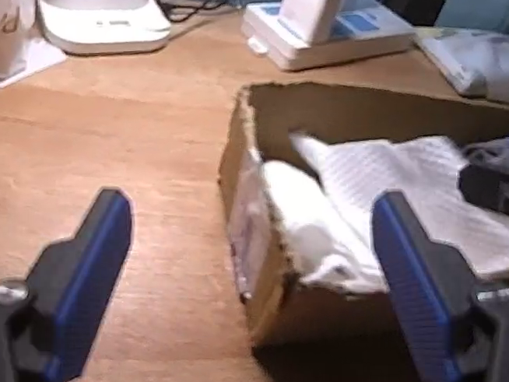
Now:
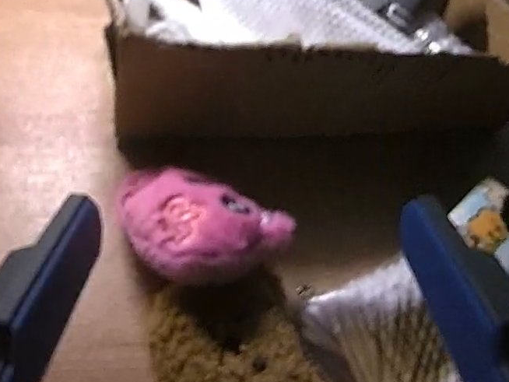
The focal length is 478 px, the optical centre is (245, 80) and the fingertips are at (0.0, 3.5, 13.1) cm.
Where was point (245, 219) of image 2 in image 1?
out of view
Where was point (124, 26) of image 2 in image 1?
[304, 271]
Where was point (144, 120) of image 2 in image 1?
[294, 335]
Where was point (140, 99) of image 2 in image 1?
[300, 324]
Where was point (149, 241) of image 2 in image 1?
out of view
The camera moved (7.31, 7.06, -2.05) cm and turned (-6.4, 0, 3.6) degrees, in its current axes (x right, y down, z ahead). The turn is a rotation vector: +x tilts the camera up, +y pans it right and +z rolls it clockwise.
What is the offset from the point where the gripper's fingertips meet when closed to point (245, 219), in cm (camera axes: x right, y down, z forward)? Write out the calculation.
In image 1: out of view, so can't triangulate
Depth ≈ 15.4 cm
Right of the camera = (x - centre x) · depth / focal length = (245 - 245) · 15.4 / 478 = 0.0 cm
Down from the camera = (y - centre y) · depth / focal length = (219 - 80) · 15.4 / 478 = 4.5 cm
From the fingertips = (right, down, depth) - fingertips = (0.0, 4.5, 15.4) - (0.0, 3.5, 13.1) = (0.0, 1.0, 2.3) cm
Between the fingers? no
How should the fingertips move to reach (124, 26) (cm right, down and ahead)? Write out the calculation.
In image 1: (304, 271)
Lens distortion: noticeable, but triangulation still works here
Without the rotation = (304, 271) rotated by (6.4, 0, -3.6) degrees = (312, 208)
Parallax in x = 312 - 124 = 188 px
Pixels from centre = 312 - 245 = 67 px
Depth = (focal length · move right - pixels from centre · move ahead) / parallax = (478 · 7.31 - 67 · (-2.05)) / 188 = (3494.18 - (-137.35)) / 188 = 3631.53 / 188 = 19.3 cm
Right of the camera ≈ -5.1 cm
Down from the camera ≈ -2.3 cm
From the fingertips = (right, down, depth) - fingertips = (-5.1, -2.3, 19.3) - (0.0, 3.5, 13.1) = (-5.1, -5.8, 6.2) cm
Between the fingers? no
